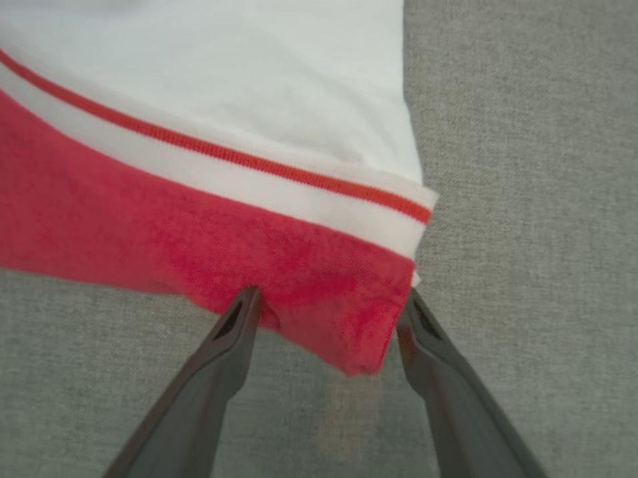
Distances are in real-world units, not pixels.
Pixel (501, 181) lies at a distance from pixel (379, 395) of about three inches.
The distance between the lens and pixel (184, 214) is four inches.
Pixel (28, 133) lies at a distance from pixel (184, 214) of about two inches.
